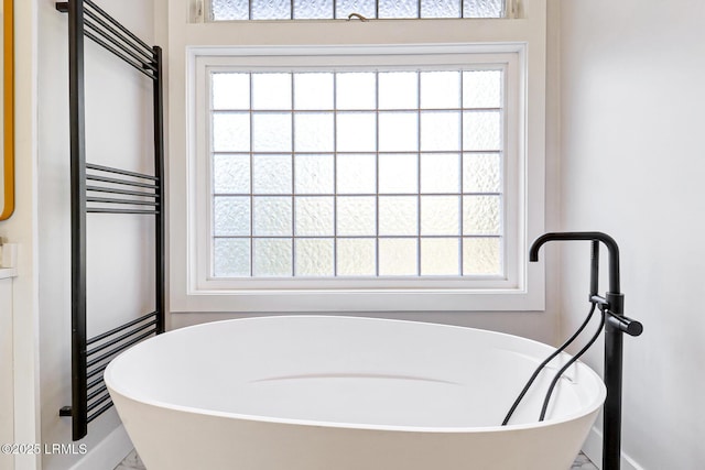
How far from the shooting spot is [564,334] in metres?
2.00

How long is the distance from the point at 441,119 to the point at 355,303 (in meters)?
1.04

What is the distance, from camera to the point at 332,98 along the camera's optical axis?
220 centimetres

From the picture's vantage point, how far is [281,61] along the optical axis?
214 centimetres

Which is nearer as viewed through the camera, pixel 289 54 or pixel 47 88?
pixel 47 88

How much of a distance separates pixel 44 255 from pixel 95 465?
869mm

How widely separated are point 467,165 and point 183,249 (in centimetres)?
148

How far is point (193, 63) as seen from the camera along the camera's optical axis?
6.95ft

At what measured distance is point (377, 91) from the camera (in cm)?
219

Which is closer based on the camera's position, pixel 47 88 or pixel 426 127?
pixel 47 88

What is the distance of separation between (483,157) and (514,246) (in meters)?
0.48

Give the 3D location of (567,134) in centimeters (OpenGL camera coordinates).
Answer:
(100, 47, -197)

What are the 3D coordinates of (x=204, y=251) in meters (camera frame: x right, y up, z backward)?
(-0.75, -0.08, -2.16)

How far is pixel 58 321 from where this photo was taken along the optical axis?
1470mm

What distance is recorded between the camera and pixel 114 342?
1644 mm

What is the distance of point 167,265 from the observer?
2.08 meters

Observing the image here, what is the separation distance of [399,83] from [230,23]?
87 cm

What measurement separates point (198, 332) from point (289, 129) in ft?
3.60

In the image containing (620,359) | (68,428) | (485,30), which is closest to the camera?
(620,359)

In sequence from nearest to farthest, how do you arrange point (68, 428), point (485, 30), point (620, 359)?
1. point (620, 359)
2. point (68, 428)
3. point (485, 30)

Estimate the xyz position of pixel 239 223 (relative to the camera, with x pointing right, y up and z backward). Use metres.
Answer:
(-0.59, 0.06, -2.21)

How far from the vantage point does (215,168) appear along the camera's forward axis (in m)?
2.21

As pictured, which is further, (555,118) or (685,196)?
(555,118)
